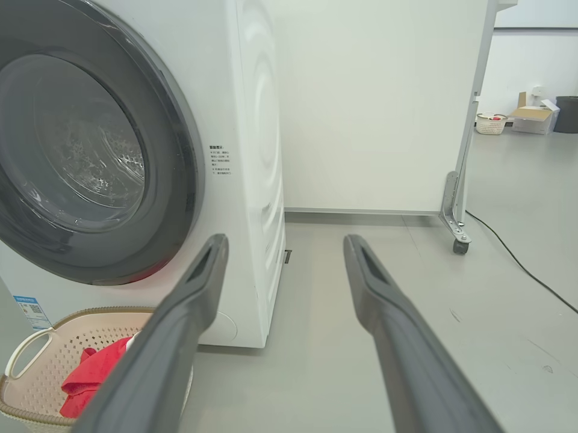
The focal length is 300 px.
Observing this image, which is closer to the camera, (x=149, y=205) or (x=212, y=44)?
(x=212, y=44)

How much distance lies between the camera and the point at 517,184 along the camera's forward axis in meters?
1.562

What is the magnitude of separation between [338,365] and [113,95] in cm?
63.0

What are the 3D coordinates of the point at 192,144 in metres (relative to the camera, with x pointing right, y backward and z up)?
(-0.140, -0.430, 0.103)

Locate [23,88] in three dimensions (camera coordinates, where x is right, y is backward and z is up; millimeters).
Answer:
(-428, -460, 209)

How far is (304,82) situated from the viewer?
102.7 cm

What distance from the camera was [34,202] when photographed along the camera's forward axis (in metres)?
0.535

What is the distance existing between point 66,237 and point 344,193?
0.895 meters

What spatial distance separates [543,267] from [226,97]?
40.05 inches

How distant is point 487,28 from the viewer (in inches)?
37.14

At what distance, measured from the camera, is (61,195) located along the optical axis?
0.552m

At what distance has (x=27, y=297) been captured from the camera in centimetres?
62.1

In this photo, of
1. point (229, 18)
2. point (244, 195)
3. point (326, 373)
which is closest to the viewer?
point (229, 18)

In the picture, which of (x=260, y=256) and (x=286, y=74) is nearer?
(x=260, y=256)

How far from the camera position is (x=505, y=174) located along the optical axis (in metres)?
1.715

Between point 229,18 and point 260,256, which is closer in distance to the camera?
point 229,18

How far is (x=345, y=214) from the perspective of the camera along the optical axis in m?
1.307

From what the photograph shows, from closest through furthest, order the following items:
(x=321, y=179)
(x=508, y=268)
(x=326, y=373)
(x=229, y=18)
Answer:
1. (x=229, y=18)
2. (x=326, y=373)
3. (x=508, y=268)
4. (x=321, y=179)

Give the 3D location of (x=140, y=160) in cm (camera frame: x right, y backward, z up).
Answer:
(-25.4, -50.0, 9.6)

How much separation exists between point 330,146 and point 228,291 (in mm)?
720

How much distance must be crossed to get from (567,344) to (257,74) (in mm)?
852

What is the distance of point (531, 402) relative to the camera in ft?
1.676

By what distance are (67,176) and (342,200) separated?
2.893 ft
